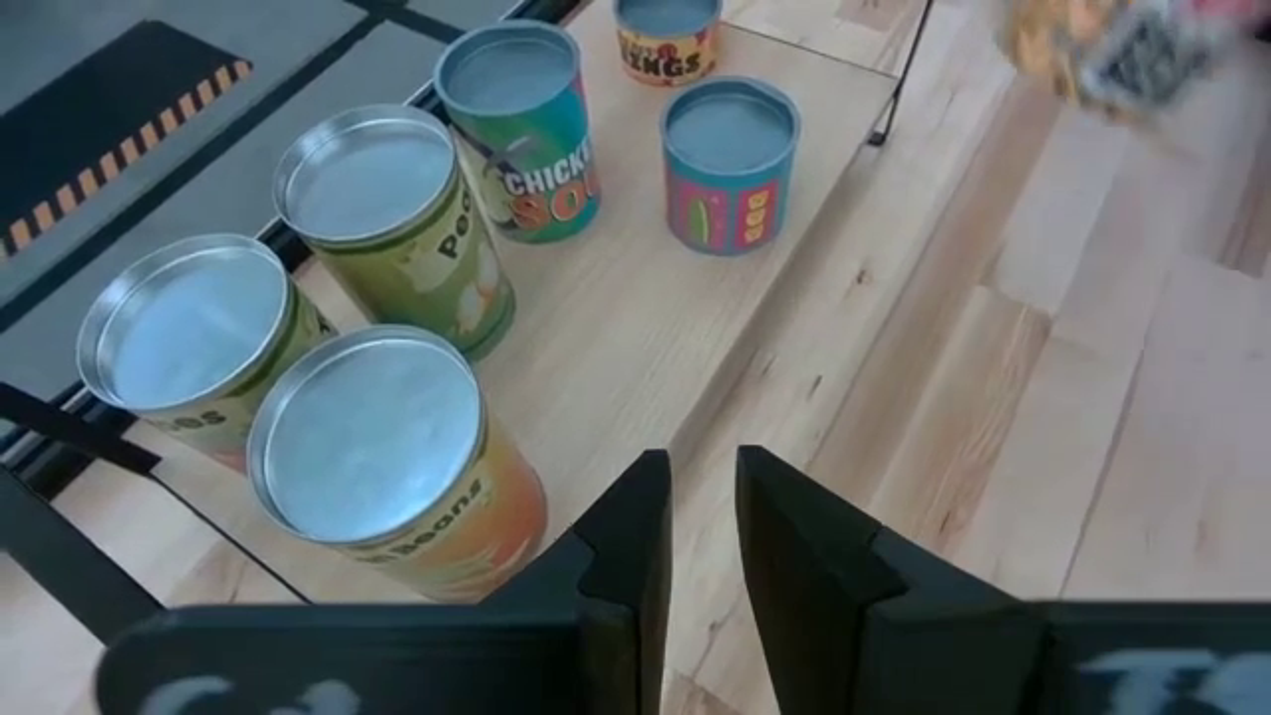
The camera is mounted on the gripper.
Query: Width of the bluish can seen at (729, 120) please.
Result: approximately 2.2 inches
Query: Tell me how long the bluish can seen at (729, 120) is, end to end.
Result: approximately 3.3 inches
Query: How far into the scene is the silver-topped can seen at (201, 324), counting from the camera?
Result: approximately 8.4 inches
